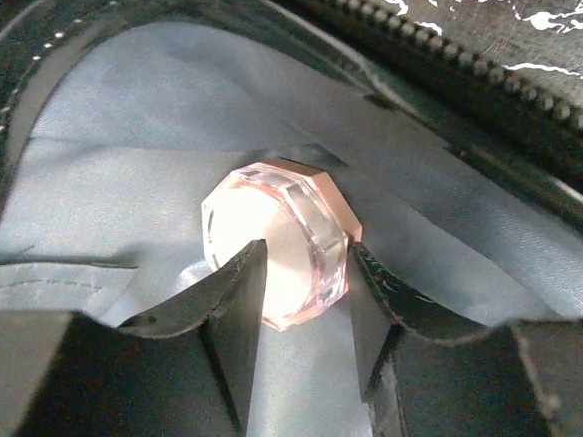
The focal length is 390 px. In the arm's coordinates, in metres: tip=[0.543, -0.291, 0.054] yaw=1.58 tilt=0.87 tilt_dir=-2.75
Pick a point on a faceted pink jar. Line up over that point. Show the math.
Faceted pink jar: at (280, 222)
Going straight down, the gripper lands at: (306, 251)
Offset right in the picture: about -0.007 m
Offset up in the picture: about 0.012 m
Picture right, in the arm's axes = (cos(yaw), sin(yaw)) = (cos(1.58), sin(1.58)) = (-0.009, 1.000)
Picture up, in the arm's axes = (-sin(yaw), cos(yaw)) = (-1.000, -0.009)
Move = offset right * picture right + offset up * picture up = -0.007 * (-0.009, 1.000) + 0.012 * (-1.000, -0.009) = (-0.012, -0.007) m
Goal = tip + move = (0.543, -0.291) + (-0.012, -0.007) = (0.531, -0.298) m
Length of the move = sqrt((-0.012)^2 + (-0.007)^2) = 0.014 m
Lined up to begin with (within 0.02 m)? 0.014 < 0.02, so yes
